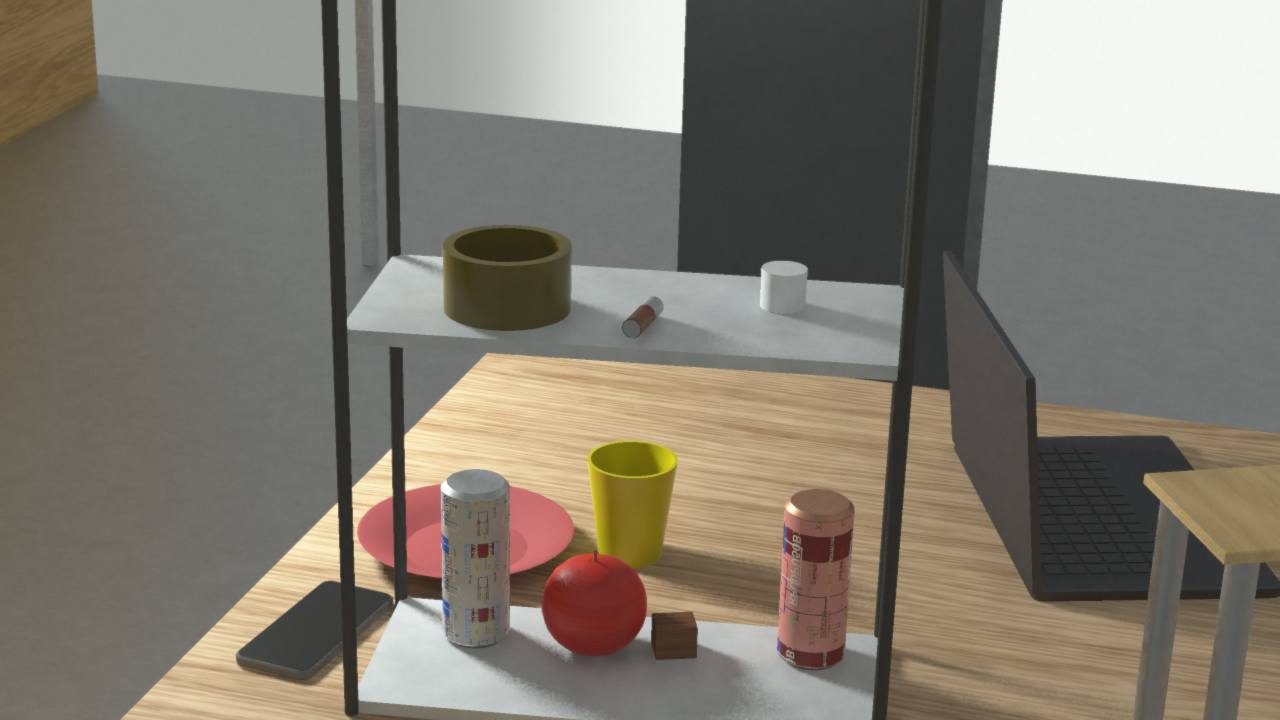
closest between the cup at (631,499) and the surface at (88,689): The cup at (631,499).
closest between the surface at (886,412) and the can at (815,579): The can at (815,579).
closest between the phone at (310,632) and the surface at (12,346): The phone at (310,632).
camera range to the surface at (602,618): 1.59 meters.
